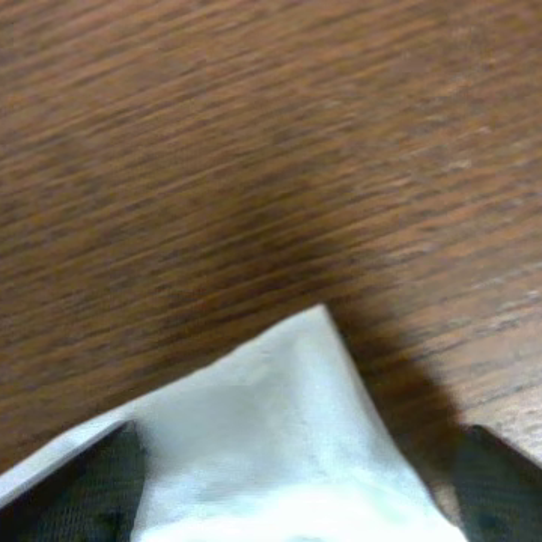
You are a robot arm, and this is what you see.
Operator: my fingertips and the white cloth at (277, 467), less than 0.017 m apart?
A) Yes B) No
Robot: A
